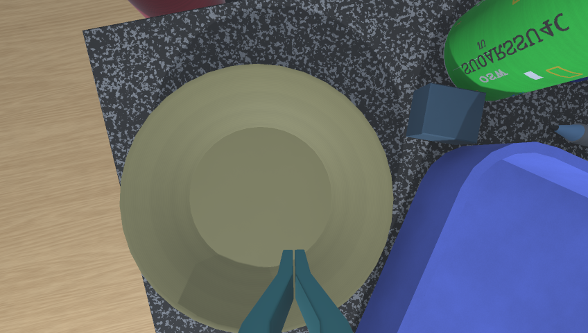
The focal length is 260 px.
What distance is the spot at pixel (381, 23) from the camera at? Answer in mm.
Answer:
It's about 207 millimeters away.
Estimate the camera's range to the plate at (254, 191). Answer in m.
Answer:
Roughly 0.204 meters.
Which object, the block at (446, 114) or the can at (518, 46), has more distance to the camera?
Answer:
The block lies farther out.
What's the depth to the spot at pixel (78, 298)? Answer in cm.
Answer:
It's roughly 102.9 centimeters from the lens.
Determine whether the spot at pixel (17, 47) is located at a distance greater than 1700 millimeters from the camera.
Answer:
No
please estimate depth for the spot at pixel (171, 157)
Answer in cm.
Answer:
Depth: 19.3 centimeters.
